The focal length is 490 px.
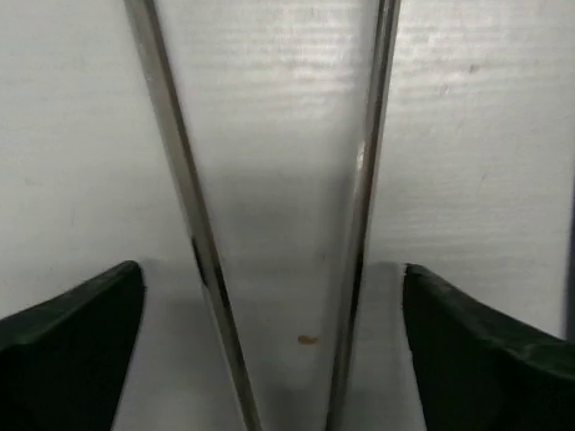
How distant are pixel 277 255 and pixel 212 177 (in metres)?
0.032

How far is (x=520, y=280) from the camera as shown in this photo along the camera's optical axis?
15.4cm

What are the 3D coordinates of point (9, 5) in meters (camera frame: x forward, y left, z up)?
(0.146, 0.084, 0.063)

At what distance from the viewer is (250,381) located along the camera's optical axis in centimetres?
16.4

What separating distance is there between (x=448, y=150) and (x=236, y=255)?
73 millimetres

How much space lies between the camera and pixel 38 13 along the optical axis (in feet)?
0.481

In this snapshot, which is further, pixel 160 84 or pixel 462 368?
pixel 160 84

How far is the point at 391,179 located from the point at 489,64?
4.4cm

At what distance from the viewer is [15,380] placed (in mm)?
82

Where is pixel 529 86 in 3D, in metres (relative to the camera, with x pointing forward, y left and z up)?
(0.144, -0.072, 0.038)

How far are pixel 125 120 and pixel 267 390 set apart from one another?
0.326 feet

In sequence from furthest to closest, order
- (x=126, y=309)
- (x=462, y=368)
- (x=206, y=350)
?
(x=206, y=350)
(x=126, y=309)
(x=462, y=368)

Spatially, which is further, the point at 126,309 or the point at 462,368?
the point at 126,309

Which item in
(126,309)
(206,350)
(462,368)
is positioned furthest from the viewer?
(206,350)

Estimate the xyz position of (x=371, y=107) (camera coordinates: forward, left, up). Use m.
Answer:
(0.147, -0.025, 0.032)

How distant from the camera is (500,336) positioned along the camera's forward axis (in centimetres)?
8.8

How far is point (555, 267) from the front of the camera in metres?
0.153

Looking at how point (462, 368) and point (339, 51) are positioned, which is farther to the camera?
point (339, 51)

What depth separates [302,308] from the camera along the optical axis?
0.159 m

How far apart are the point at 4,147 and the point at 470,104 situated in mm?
145

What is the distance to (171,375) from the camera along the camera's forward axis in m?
0.165

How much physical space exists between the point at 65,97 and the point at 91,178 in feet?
0.085

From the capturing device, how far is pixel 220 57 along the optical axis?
5.77 inches
